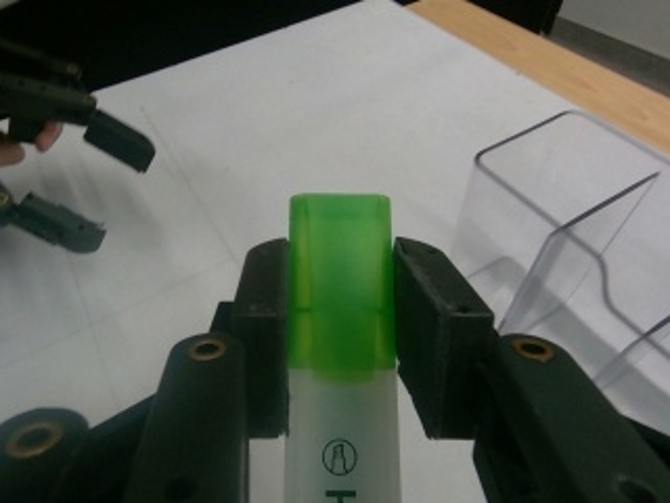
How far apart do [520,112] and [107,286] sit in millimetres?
332

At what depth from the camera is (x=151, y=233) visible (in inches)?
11.59

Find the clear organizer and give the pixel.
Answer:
[612, 252]

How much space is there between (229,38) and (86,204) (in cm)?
50.2

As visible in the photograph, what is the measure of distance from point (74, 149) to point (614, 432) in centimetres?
39.3

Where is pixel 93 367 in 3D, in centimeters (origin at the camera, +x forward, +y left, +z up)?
(23.4, 13.0, -6.3)

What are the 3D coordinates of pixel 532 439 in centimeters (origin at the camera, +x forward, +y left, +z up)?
(5.6, -2.4, -2.3)

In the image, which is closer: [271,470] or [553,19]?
[271,470]

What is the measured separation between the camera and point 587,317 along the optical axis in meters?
0.262

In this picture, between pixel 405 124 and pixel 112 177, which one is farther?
pixel 405 124

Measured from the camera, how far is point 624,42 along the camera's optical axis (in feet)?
5.081

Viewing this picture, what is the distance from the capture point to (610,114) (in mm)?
397

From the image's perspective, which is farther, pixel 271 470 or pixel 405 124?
pixel 405 124

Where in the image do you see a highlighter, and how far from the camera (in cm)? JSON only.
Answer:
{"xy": [340, 315], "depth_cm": 8.1}

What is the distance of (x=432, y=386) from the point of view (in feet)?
0.248

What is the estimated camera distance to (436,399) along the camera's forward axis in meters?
0.075

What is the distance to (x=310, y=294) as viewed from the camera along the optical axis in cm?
8.2

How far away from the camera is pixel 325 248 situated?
8.5cm

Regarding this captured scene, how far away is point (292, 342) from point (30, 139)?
0.270 metres
